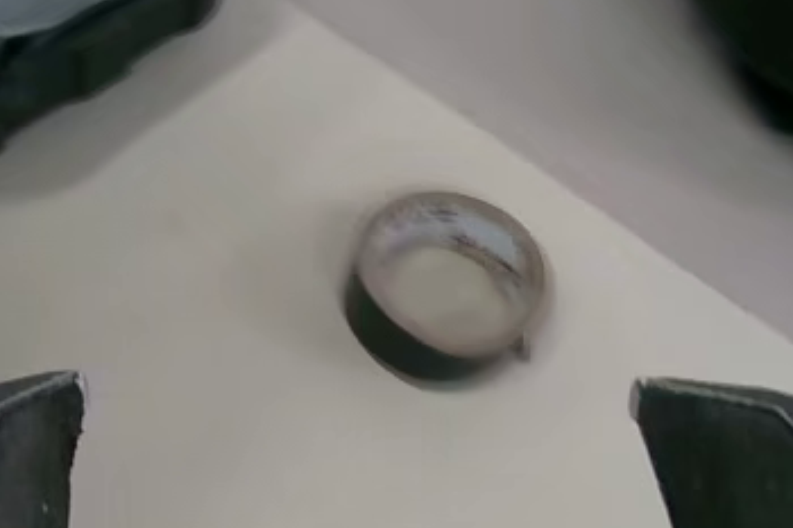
Query: Any idea how wide the tape roll is?
a. 1.9 inches
b. 3.4 inches
Result: a
Query: How far does the camera sit from the tape roll?
a. 9.3 inches
b. 27.7 inches
c. 16.0 inches
Result: a
